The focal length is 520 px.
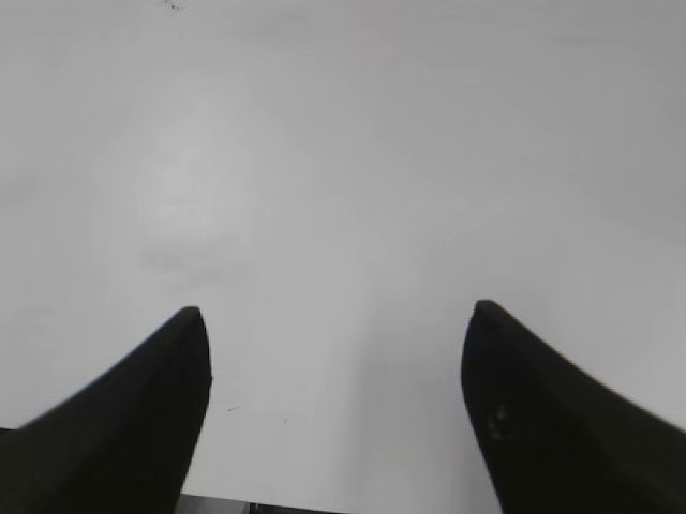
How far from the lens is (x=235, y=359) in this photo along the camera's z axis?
1.030 ft

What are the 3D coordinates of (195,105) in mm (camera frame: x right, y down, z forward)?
(-92, -82, 326)

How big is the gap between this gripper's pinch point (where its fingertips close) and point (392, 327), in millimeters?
203

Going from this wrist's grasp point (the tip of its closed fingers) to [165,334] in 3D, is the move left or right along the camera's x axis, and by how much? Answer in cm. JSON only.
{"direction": "left", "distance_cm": 3.3}

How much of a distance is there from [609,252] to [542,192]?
0.181 feet

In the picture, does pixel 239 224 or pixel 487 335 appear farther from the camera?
pixel 239 224

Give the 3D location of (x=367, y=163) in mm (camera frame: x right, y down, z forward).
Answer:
(14, -46, 327)

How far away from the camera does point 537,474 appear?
3.32 inches

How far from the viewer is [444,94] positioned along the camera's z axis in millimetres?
333

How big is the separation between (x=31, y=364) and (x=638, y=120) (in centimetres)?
39.8

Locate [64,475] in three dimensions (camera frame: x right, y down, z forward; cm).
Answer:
(-3.2, 2.8, 6.1)

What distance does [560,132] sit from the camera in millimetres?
334

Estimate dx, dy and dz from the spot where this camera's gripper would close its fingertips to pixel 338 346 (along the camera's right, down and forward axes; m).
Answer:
(-0.003, 0.040, 0.196)

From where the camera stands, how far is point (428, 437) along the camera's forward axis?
31.5cm

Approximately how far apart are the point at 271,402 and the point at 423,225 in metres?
0.141

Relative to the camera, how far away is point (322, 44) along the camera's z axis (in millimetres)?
332

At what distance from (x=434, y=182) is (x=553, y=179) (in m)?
0.075

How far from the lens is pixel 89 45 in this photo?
0.326m

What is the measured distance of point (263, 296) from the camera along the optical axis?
318mm

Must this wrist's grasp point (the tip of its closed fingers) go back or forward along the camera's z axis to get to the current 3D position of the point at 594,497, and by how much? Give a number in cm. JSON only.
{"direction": "back", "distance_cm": 5.5}

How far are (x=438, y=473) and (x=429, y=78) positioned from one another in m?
0.241

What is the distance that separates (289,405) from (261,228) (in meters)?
0.107

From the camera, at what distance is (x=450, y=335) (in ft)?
1.053

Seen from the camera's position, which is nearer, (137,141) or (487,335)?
(487,335)
